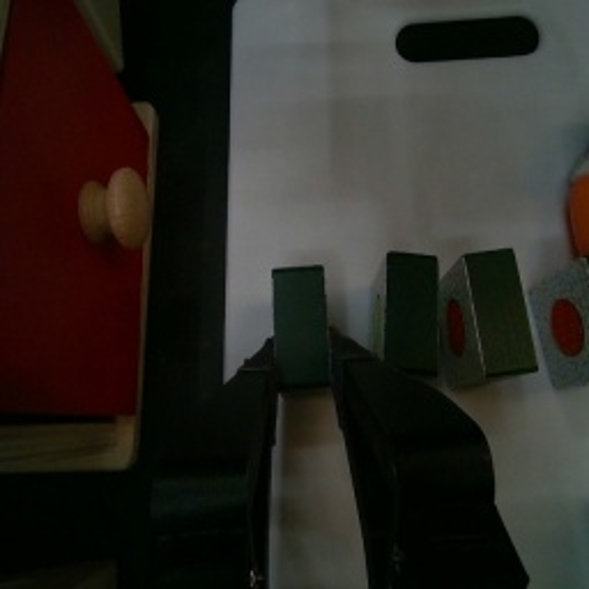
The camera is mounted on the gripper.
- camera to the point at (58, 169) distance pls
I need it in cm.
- 12.0cm
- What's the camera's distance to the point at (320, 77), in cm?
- 20.0cm
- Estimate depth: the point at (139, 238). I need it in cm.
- 13.5cm
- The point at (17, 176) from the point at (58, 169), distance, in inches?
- 0.7in
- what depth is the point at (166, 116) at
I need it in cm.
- 20.3cm
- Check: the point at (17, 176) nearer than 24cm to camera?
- yes
